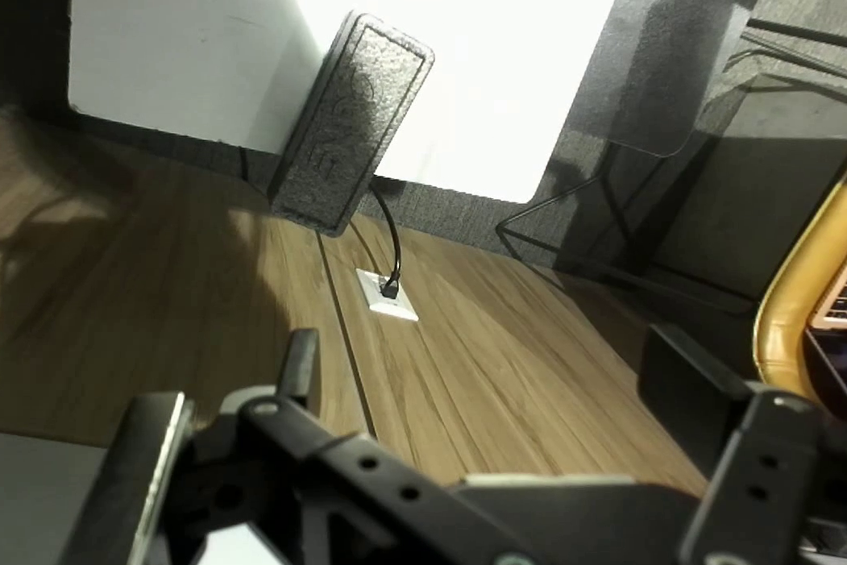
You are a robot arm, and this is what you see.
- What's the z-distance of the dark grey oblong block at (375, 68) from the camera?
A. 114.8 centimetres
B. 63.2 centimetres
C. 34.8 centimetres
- C.
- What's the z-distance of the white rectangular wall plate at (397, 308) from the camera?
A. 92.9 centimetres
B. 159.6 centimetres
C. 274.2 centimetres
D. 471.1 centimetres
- A.
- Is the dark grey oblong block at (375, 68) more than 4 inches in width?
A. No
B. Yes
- A.
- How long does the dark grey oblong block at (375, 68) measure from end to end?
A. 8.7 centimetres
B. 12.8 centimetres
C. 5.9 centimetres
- B.
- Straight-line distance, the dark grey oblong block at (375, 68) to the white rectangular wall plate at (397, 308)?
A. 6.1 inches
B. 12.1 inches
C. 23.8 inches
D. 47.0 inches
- C.
